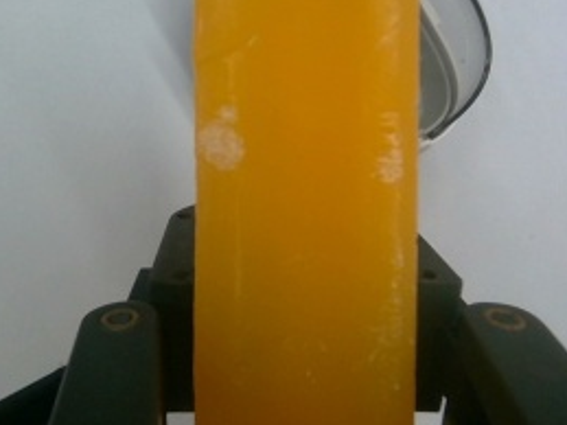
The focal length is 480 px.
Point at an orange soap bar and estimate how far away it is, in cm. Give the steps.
Location: (305, 14)
Opposite edges: (198, 214), (414, 214)
Span in pixels = 414 - 198 = 216 px
Physical span ≈ 3.2 cm
Distance from the camera = focal length × physical span / span in pixels = 480 × 3.2 / 216 = 7.1 cm
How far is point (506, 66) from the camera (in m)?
0.238
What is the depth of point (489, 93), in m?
0.234
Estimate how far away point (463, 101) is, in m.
0.186
